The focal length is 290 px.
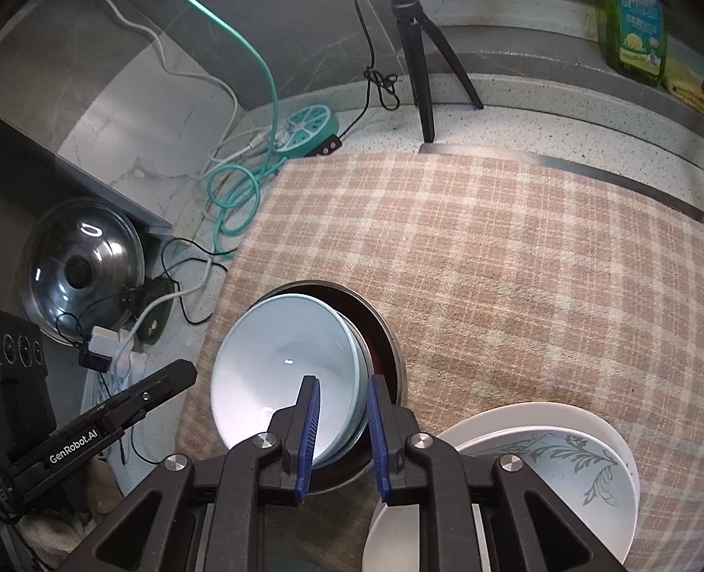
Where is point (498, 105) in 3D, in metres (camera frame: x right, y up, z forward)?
(0.202, 0.252, 0.314)

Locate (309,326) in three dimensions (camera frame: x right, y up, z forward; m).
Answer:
(-0.026, -0.024, 0.176)

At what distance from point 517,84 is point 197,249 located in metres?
0.557

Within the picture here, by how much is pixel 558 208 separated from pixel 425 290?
0.482 feet

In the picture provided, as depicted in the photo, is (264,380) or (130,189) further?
(130,189)

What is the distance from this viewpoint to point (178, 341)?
405mm

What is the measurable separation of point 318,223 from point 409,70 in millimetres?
219

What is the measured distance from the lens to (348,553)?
0.175 m

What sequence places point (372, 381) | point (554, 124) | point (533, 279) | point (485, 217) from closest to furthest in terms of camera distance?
point (372, 381) → point (533, 279) → point (485, 217) → point (554, 124)

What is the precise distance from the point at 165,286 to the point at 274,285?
0.969ft

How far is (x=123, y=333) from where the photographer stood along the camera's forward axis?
41.9 cm

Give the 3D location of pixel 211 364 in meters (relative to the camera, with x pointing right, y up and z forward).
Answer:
(-0.166, -0.090, 0.310)

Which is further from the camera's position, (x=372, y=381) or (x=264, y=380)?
(x=264, y=380)

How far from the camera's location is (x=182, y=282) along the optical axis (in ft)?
1.485

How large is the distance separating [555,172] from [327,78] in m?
0.370

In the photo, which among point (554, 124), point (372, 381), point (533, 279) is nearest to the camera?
point (372, 381)

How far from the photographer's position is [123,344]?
400 millimetres

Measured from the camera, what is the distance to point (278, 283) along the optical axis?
30.5cm

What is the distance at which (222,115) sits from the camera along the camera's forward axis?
48.2 centimetres

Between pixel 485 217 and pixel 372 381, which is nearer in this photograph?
pixel 372 381

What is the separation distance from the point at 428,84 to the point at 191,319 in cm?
45.7

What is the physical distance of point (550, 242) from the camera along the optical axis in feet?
0.665

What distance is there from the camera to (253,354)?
189 mm
